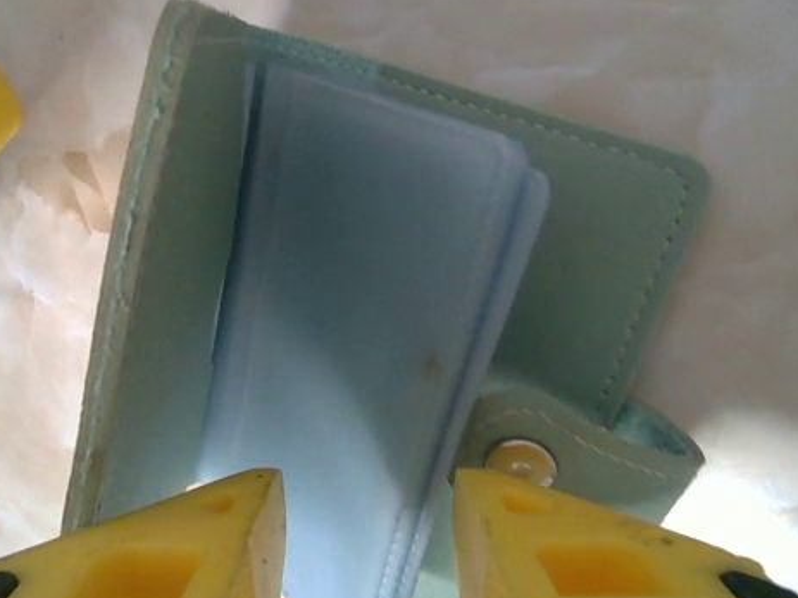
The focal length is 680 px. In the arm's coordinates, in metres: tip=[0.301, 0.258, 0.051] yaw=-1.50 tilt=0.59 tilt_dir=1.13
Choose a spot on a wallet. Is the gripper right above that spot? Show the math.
Wallet: pixel (383, 273)
Going straight down, the gripper lands at: (418, 455)
Gap right in the image ≈ -0.008 m
Gap up in the image ≈ 0.028 m
Image right, in the arm's axes = (cos(yaw), sin(yaw)) = (cos(-1.50), sin(-1.50)) = (0.071, -0.997)
Image up, in the arm's axes = (-sin(yaw), cos(yaw)) = (0.997, 0.071)
Move = gap right × image right + gap up × image up = -0.008 × (0.071, -0.997) + 0.028 × (0.997, 0.071) = (0.027, 0.010) m
New position = tip + move = (0.301, 0.258) + (0.027, 0.010) = (0.328, 0.268) m
Length of the move = √(0.027² + 0.010²) = 0.029 m
Lined up (within 0.02 m)? 0.029 ≥ 0.02, so no
